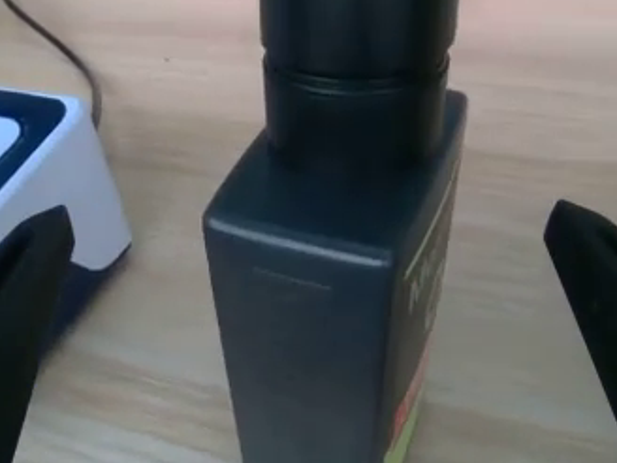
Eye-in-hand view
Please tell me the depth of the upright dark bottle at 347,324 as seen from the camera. 10.5 centimetres
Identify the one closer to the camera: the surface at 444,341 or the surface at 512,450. the surface at 512,450
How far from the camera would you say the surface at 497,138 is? 30.7 centimetres
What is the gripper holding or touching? Nothing; its fingers are open.
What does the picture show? A dark rectangular bottle with a black cap stands between two black gripper fingers on a light wood-grain surface, with part of a white and dark blue object and a dark cable at the left.
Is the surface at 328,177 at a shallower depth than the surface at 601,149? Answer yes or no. yes
